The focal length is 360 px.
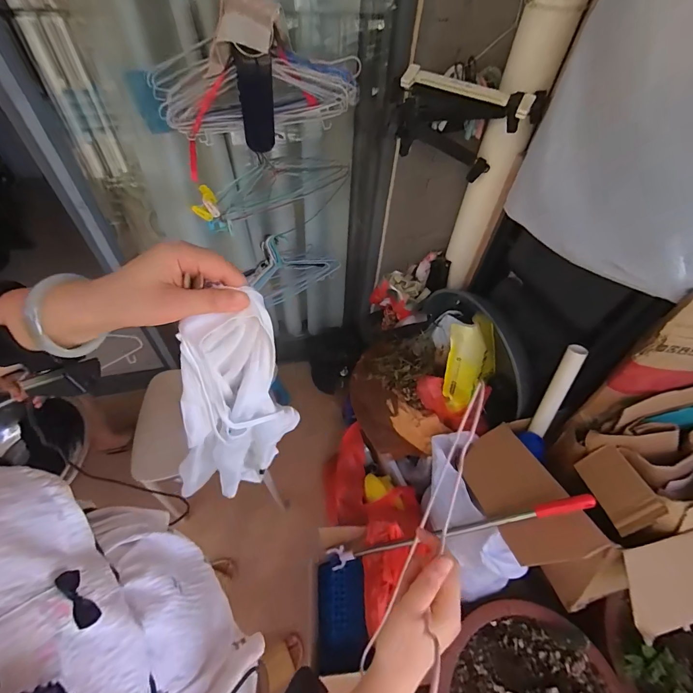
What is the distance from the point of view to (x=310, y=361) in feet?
5.184

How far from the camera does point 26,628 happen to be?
21.3cm

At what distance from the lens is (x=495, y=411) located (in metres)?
0.986

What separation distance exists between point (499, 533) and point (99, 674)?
0.717m

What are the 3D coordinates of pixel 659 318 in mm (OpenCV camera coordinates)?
(550, -50, 634)

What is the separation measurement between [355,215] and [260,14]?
671 millimetres

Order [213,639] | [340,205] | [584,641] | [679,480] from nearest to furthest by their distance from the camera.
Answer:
[213,639]
[679,480]
[584,641]
[340,205]

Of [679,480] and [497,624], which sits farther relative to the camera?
[497,624]

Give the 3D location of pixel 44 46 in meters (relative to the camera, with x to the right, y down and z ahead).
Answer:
(-1.434, -1.422, 1.712)

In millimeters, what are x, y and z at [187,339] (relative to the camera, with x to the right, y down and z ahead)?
(-137, -6, 309)

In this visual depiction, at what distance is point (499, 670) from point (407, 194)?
1.189 metres

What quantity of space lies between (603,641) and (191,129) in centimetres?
148.2

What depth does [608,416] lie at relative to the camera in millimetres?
770

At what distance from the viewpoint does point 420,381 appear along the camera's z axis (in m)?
0.972

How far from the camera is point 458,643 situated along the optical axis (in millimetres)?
814

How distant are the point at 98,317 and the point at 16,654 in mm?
208

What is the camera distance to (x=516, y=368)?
3.224 feet

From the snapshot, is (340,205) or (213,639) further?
(340,205)

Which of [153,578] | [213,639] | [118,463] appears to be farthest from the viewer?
[118,463]

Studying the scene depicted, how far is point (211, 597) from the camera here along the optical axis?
0.422 metres

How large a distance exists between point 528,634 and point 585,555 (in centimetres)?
31.2

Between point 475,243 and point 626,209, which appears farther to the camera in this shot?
point 475,243

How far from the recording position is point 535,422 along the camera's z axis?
88.8 centimetres
